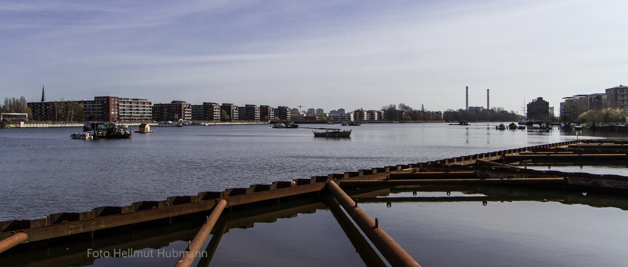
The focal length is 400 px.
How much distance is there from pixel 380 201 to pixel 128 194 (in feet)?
43.3

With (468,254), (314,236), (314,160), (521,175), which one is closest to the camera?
(468,254)

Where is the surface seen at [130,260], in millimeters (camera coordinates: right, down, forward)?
(-4986, 3452, 10906)

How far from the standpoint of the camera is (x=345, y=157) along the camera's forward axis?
1722 inches

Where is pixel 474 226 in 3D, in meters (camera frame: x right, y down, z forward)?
(5.48, 3.20, 13.74)

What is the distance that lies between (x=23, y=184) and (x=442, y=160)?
2610 centimetres

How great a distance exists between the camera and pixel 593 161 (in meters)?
36.2

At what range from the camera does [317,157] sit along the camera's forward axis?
4459cm

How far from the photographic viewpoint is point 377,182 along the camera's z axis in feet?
62.3

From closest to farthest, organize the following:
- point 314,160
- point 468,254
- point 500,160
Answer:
point 468,254
point 500,160
point 314,160

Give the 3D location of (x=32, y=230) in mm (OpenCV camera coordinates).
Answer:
(-7225, 2481, 10312)

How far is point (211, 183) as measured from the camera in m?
24.6

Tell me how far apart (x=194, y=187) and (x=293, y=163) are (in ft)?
49.9

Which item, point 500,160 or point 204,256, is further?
point 500,160

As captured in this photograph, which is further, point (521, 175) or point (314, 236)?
point (521, 175)

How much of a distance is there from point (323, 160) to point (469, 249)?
29.3 m

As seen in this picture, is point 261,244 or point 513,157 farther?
point 513,157

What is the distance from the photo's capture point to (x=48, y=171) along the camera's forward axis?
30875mm

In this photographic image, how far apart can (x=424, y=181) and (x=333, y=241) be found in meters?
7.95

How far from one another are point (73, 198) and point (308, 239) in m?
14.1

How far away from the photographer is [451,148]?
56.6 meters

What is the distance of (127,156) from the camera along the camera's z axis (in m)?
45.2

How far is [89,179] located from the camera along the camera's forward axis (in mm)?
26672
